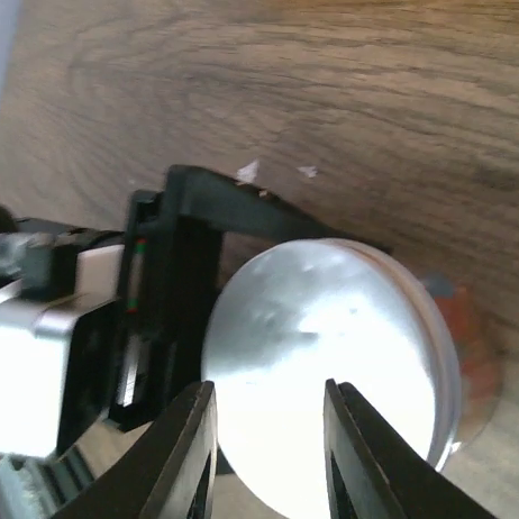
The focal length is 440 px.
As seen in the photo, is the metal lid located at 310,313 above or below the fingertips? Above.
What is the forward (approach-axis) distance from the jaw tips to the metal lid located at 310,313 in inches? Around 1.5 inches.
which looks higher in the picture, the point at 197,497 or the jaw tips The jaw tips.
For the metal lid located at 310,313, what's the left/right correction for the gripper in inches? Right 0.5 inches.
